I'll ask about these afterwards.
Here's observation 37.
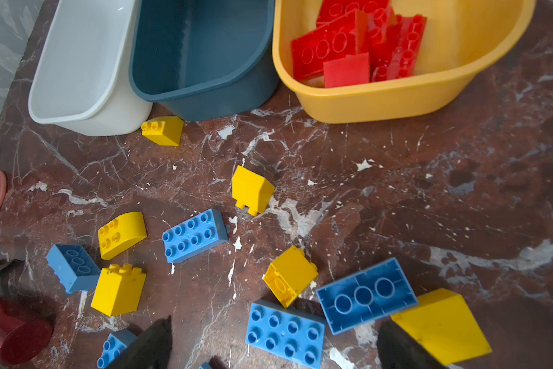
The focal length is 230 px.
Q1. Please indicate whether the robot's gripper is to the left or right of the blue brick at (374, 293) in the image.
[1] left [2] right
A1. 1

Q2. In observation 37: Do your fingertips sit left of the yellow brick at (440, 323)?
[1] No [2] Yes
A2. 2

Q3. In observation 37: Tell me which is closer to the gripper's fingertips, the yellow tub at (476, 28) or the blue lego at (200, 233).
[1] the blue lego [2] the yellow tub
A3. 1

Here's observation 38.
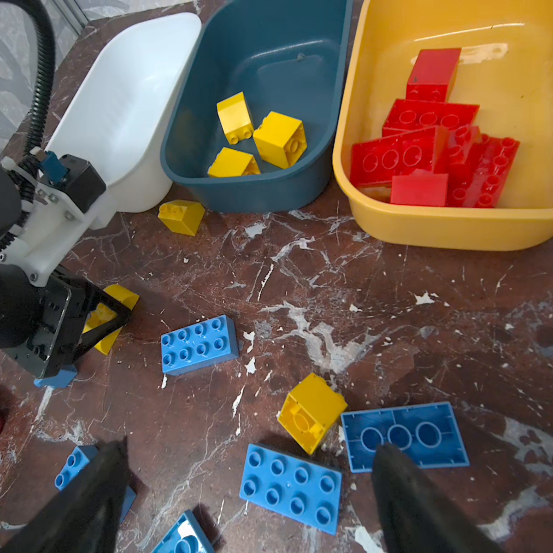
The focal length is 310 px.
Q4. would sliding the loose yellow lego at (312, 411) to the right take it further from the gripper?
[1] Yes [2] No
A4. 1

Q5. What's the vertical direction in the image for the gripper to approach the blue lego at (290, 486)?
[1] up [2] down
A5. 2

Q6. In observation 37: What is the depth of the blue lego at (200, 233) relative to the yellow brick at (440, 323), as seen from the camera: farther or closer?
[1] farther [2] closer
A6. 1

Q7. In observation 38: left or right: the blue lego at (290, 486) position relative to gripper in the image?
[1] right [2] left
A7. 1

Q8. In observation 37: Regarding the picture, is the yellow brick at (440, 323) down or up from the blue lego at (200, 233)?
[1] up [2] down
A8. 2

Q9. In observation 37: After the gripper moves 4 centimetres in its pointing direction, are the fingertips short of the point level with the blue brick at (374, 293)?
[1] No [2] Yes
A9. 2

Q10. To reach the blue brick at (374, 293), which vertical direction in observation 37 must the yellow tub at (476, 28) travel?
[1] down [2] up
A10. 1

